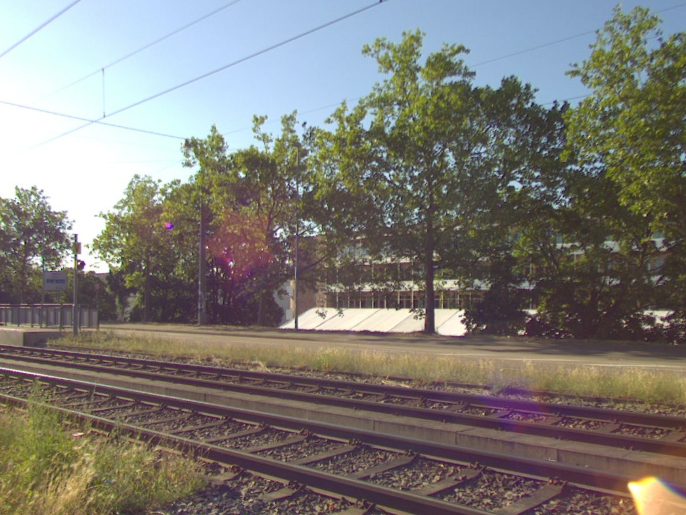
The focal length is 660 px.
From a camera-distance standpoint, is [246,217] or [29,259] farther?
[29,259]

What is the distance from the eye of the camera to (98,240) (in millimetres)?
45219

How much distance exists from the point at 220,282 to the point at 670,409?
159ft

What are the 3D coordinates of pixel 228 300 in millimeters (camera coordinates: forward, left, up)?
(54990, 9748, -3548)

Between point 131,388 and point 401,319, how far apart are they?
63.3 m

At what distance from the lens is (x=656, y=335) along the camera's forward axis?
29.1 m

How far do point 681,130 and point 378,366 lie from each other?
49.6ft

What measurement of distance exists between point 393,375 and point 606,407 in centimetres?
420

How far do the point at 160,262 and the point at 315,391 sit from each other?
4724 cm

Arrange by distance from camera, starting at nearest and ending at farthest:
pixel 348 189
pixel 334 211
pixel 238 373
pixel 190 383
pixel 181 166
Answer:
pixel 190 383 < pixel 238 373 < pixel 348 189 < pixel 334 211 < pixel 181 166

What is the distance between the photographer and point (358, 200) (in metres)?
34.1

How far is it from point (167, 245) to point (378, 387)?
142 ft

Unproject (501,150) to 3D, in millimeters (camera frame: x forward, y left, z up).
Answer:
(28824, -6691, 4402)

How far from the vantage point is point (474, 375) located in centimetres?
1088

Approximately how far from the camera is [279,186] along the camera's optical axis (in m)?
39.3

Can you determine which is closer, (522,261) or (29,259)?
(522,261)

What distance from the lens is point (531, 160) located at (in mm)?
30040

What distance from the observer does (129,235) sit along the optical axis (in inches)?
1965

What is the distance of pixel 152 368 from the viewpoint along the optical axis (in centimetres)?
1405

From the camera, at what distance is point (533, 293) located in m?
34.0

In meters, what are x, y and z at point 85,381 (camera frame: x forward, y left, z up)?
(9.98, 4.08, -1.90)

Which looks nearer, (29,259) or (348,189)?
(348,189)

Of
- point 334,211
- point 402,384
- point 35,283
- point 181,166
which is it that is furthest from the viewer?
point 35,283
